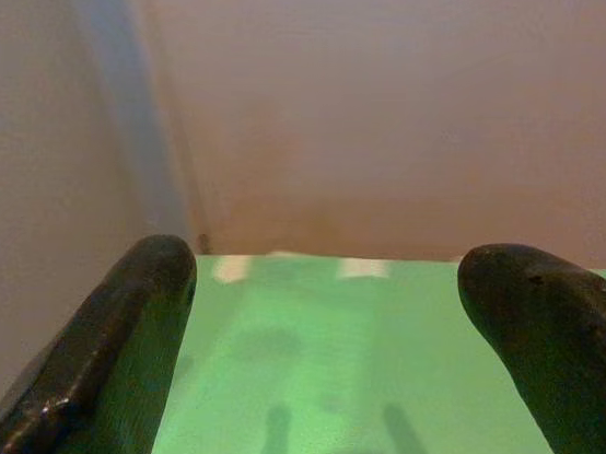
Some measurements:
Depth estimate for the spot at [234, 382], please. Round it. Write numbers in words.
thirty-five centimetres
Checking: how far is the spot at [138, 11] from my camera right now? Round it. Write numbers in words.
seventy-three centimetres
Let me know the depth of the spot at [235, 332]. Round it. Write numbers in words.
forty centimetres
